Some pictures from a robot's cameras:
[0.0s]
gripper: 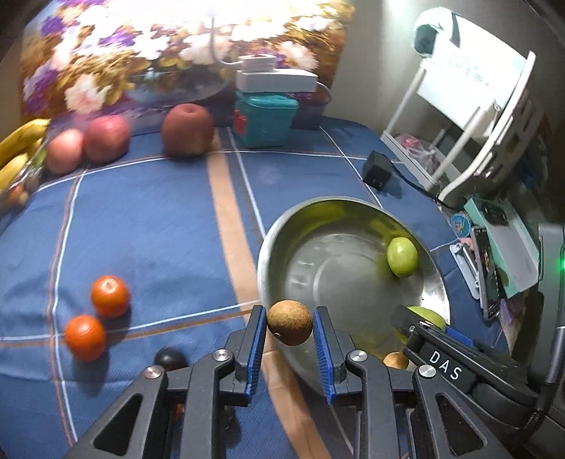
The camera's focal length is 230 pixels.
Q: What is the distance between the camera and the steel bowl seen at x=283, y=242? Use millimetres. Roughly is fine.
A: 222mm
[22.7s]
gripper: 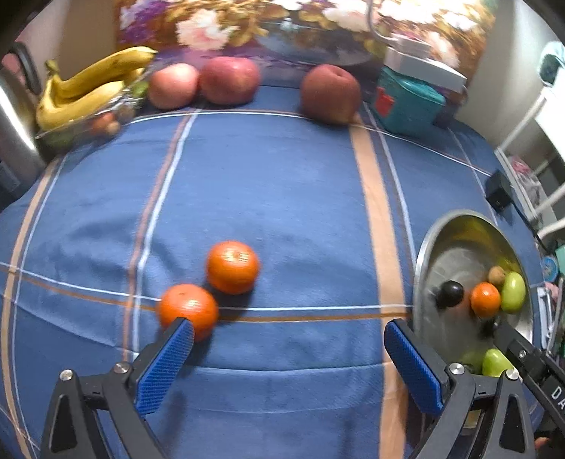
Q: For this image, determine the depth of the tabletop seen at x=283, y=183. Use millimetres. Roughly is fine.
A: 211mm
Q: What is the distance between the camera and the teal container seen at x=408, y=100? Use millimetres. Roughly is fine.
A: 233mm
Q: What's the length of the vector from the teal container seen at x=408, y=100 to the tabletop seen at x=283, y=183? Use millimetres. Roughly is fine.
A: 209mm
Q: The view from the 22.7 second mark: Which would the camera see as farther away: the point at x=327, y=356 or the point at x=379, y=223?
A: the point at x=379, y=223
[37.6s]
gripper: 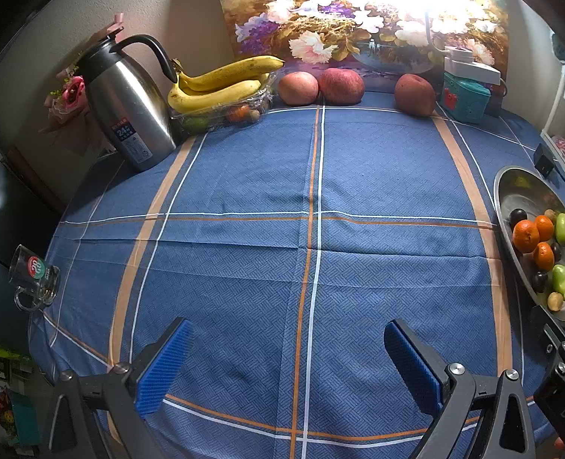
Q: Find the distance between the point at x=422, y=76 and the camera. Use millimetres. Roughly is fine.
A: 322mm
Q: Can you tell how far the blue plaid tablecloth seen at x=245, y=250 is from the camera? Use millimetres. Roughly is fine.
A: 237mm
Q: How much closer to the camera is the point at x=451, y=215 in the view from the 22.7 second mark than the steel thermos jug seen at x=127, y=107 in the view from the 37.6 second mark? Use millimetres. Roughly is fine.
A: 96mm
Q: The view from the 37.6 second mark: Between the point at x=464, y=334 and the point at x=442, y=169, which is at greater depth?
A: the point at x=442, y=169
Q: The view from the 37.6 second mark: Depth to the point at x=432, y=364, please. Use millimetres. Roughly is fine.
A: 62mm
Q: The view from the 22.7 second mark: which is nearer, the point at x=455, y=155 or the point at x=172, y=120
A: the point at x=172, y=120
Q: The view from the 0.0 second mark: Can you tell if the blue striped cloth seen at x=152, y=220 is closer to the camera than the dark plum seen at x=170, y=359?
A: no
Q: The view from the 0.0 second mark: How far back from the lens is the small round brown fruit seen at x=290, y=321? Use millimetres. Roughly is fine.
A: 110mm
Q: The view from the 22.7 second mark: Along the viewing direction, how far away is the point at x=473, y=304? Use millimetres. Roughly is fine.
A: 166mm
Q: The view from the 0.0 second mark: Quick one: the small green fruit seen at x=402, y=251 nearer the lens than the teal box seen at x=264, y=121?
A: yes
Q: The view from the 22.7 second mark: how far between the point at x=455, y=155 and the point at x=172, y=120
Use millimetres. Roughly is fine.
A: 434mm
